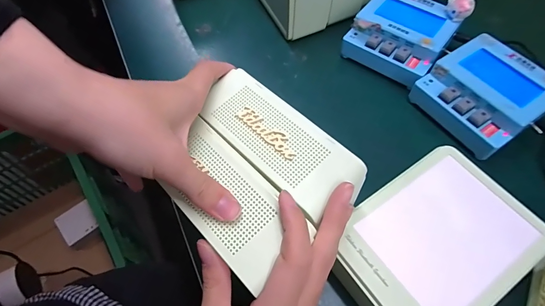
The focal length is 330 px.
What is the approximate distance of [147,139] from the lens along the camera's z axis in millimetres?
173

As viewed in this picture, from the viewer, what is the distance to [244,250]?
196 millimetres

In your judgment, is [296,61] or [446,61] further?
[296,61]

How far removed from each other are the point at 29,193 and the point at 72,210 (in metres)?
0.163

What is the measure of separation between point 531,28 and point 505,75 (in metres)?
0.595

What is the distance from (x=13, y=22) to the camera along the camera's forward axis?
13.8 cm

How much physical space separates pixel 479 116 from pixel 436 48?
85 mm

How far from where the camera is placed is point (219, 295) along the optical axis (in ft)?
0.660

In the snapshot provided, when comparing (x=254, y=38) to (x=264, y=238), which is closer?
(x=264, y=238)

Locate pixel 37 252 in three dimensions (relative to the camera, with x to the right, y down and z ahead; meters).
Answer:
(-0.592, 0.252, 0.810)

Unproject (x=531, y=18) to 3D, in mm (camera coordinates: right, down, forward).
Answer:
(595, -308, 767)

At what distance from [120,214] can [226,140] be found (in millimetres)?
652

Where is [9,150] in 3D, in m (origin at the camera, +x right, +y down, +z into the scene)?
(-0.644, -0.006, 0.784)

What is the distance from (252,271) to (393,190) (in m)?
0.138

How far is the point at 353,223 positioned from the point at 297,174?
6.9cm

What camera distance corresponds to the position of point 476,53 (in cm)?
35.2

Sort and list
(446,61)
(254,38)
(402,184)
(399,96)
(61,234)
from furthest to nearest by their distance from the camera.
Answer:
(61,234), (254,38), (399,96), (446,61), (402,184)

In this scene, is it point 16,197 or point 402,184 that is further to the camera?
point 16,197

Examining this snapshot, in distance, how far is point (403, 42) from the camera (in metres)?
0.368

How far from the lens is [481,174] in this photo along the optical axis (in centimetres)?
26.7

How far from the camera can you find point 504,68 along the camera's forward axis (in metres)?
0.342

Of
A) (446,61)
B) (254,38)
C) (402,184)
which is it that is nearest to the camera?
(402,184)

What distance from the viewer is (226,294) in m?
0.202
